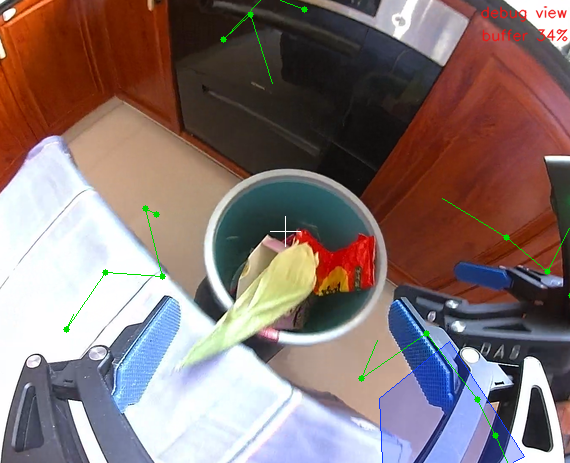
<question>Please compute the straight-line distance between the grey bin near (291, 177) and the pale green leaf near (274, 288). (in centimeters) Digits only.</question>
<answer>17.0</answer>
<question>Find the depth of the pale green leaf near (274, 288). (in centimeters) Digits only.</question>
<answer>25.5</answer>
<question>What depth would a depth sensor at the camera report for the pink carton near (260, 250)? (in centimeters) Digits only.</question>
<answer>34.1</answer>
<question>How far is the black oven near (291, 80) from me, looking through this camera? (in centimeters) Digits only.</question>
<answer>42.5</answer>
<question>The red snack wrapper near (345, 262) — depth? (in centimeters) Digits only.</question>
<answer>36.6</answer>
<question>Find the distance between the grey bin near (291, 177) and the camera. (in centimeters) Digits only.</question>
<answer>36.2</answer>
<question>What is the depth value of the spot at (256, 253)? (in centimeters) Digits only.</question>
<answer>33.9</answer>
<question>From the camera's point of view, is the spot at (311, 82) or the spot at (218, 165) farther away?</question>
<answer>spot at (218, 165)</answer>
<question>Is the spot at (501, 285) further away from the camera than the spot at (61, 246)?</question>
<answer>No</answer>
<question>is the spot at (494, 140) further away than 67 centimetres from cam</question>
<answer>No</answer>
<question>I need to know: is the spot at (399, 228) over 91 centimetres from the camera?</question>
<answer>No</answer>
